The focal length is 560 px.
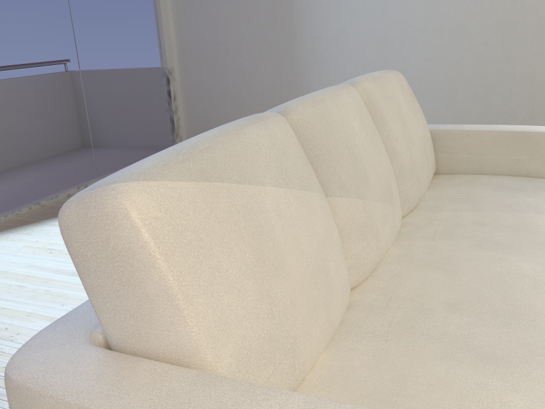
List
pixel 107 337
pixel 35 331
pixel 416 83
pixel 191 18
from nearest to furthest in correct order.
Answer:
pixel 107 337 → pixel 35 331 → pixel 416 83 → pixel 191 18

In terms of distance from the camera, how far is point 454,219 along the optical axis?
6.23 feet

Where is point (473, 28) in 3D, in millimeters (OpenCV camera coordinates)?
(1419, -1245, 3895)

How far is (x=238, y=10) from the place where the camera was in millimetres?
4604

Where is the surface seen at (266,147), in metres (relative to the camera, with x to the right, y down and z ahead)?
(-0.01, -0.12, 1.17)

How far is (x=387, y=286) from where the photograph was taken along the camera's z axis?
4.80ft

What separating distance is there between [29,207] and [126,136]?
1092mm

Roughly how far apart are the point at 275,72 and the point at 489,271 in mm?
3450

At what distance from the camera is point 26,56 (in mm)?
3621

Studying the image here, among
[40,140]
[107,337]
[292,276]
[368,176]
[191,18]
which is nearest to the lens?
[107,337]

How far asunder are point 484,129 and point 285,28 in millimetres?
2514

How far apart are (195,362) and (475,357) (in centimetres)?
58

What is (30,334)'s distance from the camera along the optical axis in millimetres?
2143

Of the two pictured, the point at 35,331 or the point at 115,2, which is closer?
the point at 35,331

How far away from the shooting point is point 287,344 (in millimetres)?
1035

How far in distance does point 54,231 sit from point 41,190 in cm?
65

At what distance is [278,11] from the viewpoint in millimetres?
4463

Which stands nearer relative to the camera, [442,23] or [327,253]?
[327,253]

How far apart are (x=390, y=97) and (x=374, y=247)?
0.72 metres

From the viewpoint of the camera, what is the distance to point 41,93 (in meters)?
3.75

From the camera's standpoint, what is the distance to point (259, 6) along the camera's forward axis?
4519 millimetres

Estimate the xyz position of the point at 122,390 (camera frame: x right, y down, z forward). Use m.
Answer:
(-0.21, 0.26, 0.79)

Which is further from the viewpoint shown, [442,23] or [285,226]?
[442,23]
